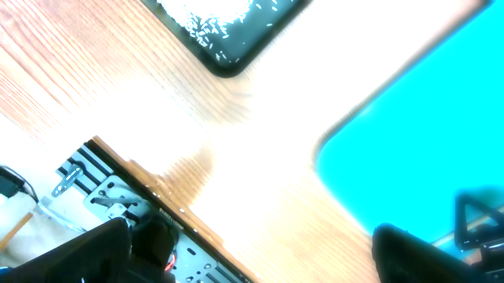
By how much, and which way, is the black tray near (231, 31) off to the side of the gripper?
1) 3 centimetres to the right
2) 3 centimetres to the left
2)
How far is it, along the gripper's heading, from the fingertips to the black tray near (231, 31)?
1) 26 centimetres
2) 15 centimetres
1)
